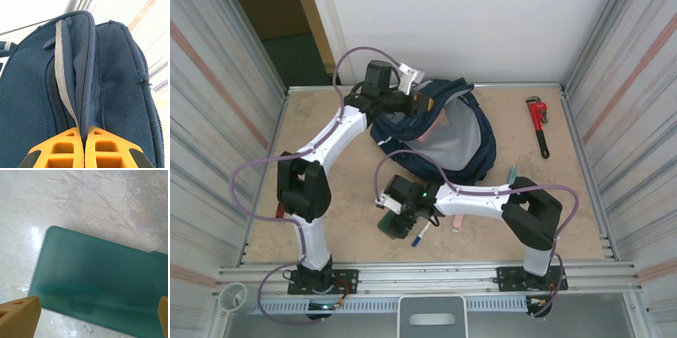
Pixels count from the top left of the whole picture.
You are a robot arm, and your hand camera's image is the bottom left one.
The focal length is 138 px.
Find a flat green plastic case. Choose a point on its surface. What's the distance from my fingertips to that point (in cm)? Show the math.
Where the fingertips would meet: pixel (99, 302), depth: about 9.4 cm
Flat green plastic case: pixel (109, 285), depth: about 11.3 cm
Forward = object depth - fingertip depth = 11.3 - 9.4 = 1.9 cm
Right of the fingertips: about 0.8 cm
Down from the fingertips: about -0.7 cm
Straight-line distance = sqrt(forward^2 + right^2 + down^2) = sqrt(1.9^2 + 0.8^2 + (-0.7)^2) = 2.2 cm
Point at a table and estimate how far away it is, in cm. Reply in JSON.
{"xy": [102, 201], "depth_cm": 13.4}
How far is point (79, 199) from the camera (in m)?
0.135
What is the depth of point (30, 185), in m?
0.137
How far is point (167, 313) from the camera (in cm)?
8.3
